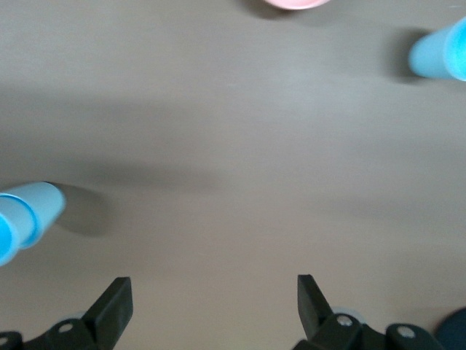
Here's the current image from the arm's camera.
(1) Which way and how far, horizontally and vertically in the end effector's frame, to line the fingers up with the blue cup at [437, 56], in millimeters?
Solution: Move the gripper 267 millimeters right and 187 millimeters up.
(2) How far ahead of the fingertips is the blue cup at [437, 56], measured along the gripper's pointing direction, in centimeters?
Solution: Approximately 20.7 centimeters.
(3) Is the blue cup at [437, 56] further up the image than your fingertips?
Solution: Yes.
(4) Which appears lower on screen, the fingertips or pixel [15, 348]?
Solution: In the photo, pixel [15, 348] appears lower than the fingertips.
